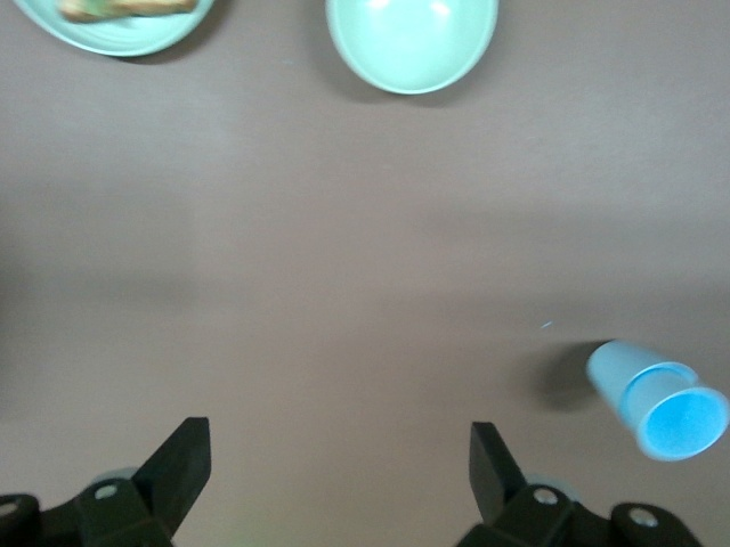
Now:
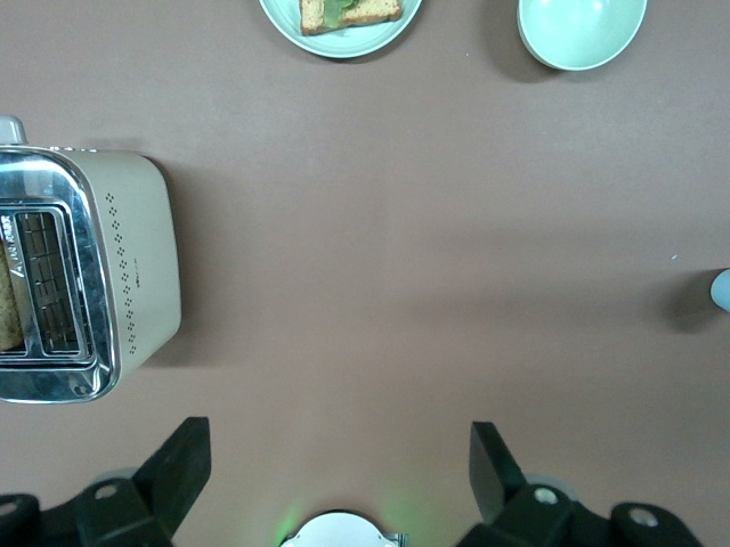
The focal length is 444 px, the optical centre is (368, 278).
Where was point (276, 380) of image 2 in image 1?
[66, 442]
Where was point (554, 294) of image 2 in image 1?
[402, 360]
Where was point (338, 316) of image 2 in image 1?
[138, 372]
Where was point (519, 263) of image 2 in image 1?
[358, 322]
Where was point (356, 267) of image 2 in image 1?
[157, 315]
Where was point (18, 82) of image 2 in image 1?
out of view
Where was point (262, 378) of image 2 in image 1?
[48, 440]
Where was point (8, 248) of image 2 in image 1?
out of view
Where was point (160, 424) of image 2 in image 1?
out of view
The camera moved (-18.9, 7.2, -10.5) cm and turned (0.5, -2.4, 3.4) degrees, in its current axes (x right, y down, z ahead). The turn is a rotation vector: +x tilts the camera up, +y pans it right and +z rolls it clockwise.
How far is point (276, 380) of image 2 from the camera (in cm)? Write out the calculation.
In image 1: (66, 442)
Lens distortion: small
Without the rotation = (66, 442) rotated by (-0.5, 2.4, -3.4) degrees = (102, 459)
Shift in x = 102 − 276 = -174 px
Pixels from centre = 102 − 368 = -266 px
Depth = (focal length × move right − pixels from centre × move ahead) ÷ shift = (444 × (-18.9) − (-266) × (-10.5)) ÷ (-174) = (-8391.6 − 2793) ÷ (-174) = -11184.6 ÷ (-174) = 64.3 cm
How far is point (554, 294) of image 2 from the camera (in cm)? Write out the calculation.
In image 1: (402, 360)
Lens distortion: small
Without the rotation = (402, 360) rotated by (-0.5, 2.4, -3.4) degrees = (426, 362)
Shift in x = 426 − 554 = -128 px
Pixels from centre = 426 − 368 = 58 px
Depth = (focal length × move right − pixels from centre × move ahead) ÷ shift = (444 × (-18.9) − 58 × (-10.5)) ÷ (-128) = (-8391.6 − (-609)) ÷ (-128) = -7782.6 ÷ (-128) = 60.8 cm
